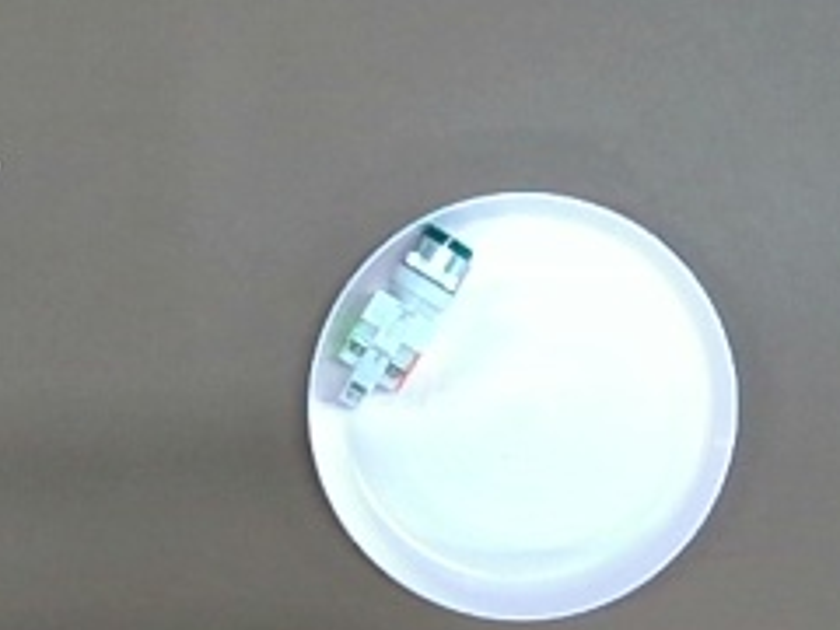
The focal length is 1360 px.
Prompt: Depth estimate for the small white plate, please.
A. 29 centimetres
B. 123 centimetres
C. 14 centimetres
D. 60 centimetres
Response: D.

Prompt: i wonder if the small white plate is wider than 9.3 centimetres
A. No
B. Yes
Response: B.

